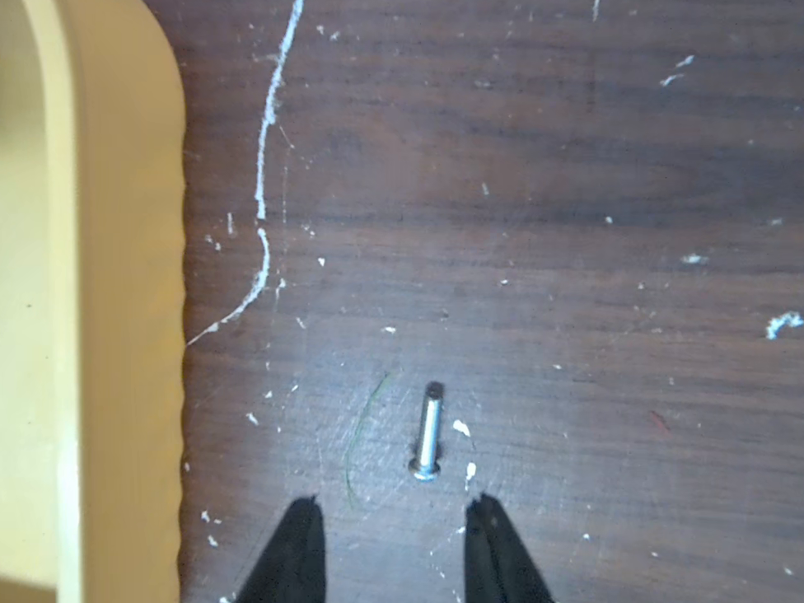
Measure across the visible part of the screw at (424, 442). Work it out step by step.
Real size ≈ 2.8 cm
Edges: (423, 480), (428, 384)
Size in the image = √((428 - 423)² + (480 - 384)²) = 96 px
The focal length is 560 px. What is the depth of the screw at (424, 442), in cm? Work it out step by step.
Depth = focal length · real size / size in the image = 560 · 2.8 / 96 = 16.3 cm
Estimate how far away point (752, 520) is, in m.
0.159
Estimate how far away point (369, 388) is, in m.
0.171
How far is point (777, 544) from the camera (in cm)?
15.9
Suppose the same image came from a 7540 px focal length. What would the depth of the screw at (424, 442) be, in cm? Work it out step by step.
Depth = focal length · real size / size in the image = 7540 · 2.8 / 96 = 219.9 cm
